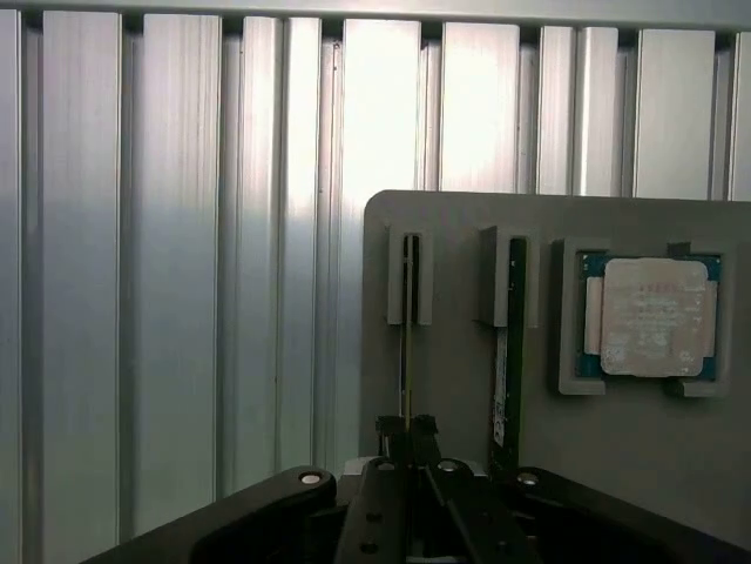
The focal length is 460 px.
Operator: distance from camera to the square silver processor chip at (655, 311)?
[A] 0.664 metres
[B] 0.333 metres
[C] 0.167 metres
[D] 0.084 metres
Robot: [C]
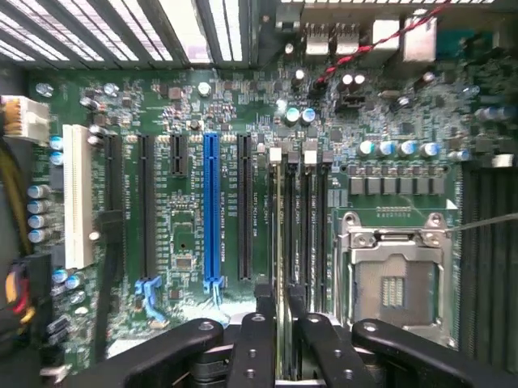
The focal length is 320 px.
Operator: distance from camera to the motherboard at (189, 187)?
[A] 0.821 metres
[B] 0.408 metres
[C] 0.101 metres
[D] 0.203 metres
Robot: [D]
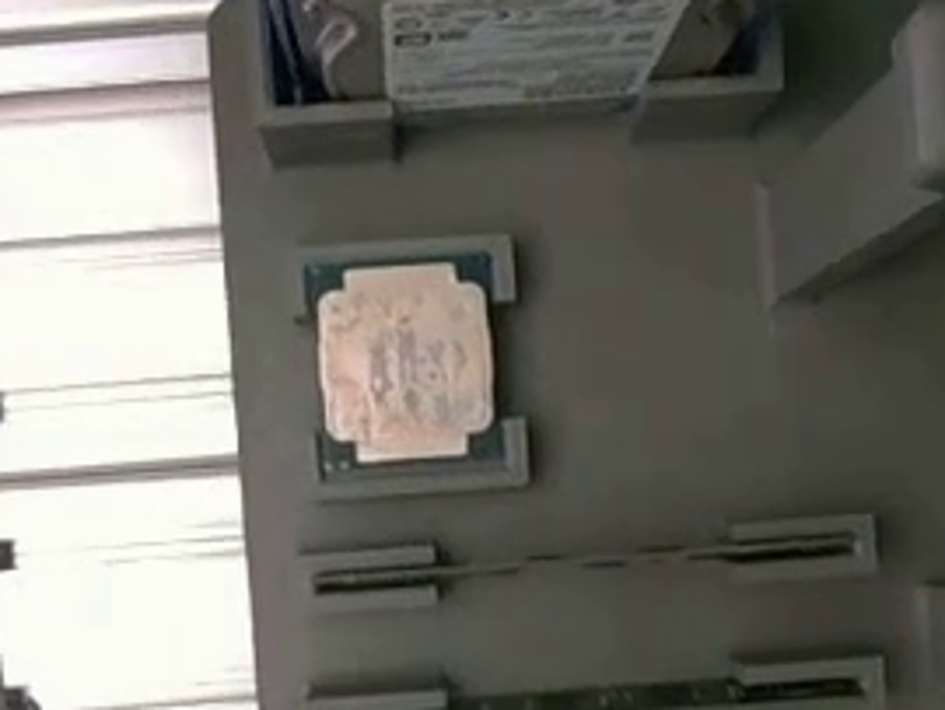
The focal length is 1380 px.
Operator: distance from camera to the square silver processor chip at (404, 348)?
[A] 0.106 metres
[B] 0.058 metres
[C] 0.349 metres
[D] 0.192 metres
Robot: [C]
